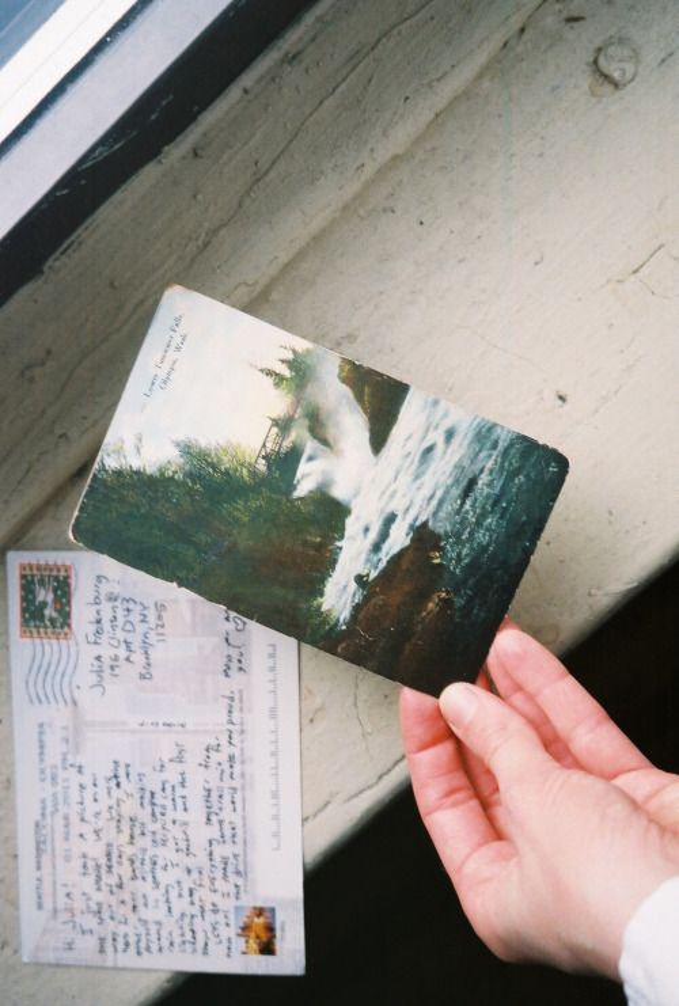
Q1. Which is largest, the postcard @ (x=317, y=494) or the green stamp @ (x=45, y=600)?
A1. The postcard

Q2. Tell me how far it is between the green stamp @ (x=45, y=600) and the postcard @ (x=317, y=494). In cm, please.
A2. 10.9 cm

